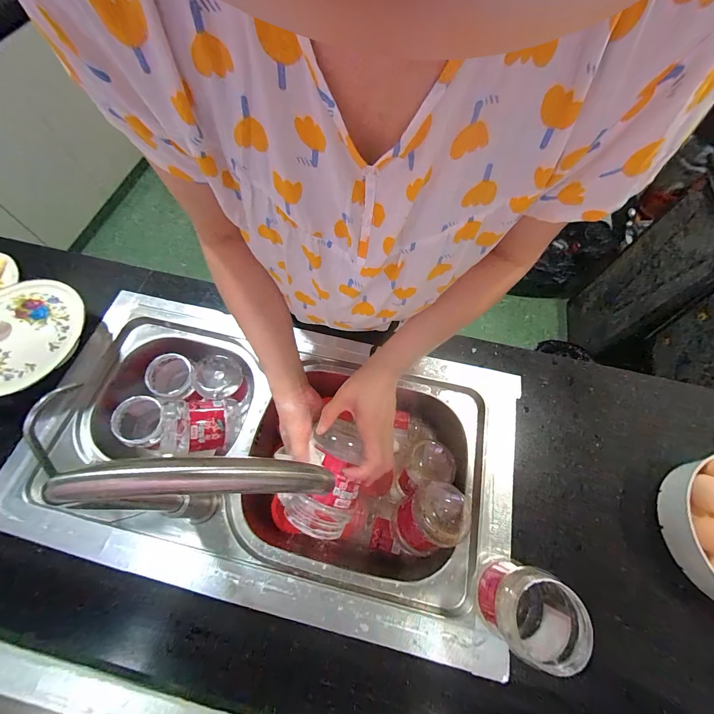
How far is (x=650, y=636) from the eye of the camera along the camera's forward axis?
51.8cm

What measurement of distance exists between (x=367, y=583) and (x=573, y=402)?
0.47 metres

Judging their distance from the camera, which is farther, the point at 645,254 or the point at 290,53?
the point at 645,254

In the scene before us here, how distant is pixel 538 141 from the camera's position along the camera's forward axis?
0.687 ft

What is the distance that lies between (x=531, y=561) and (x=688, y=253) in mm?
1010

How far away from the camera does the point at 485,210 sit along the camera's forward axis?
0.25m

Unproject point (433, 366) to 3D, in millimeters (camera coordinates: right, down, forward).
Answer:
(148, 18, 623)

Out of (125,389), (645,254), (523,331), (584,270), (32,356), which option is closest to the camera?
(32,356)

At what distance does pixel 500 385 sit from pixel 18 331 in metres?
0.82

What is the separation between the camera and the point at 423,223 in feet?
0.85

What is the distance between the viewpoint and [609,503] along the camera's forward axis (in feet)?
1.72

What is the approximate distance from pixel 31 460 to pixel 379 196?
0.65 meters

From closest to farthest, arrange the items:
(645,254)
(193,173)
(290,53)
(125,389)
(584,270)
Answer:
(290,53) → (193,173) → (125,389) → (645,254) → (584,270)

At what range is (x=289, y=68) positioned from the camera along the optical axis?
183mm

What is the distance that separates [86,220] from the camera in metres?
1.44

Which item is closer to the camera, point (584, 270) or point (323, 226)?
point (323, 226)

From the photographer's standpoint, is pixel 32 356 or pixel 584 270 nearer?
pixel 32 356

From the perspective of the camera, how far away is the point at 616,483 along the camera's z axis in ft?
1.76

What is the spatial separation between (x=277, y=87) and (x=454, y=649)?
63.5cm

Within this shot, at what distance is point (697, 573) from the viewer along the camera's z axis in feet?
1.46

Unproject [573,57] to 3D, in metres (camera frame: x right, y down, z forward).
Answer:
(0.116, -0.160, 0.172)

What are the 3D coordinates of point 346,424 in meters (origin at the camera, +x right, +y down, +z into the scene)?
(-0.014, 0.090, 0.426)

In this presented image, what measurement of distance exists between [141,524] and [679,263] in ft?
4.69
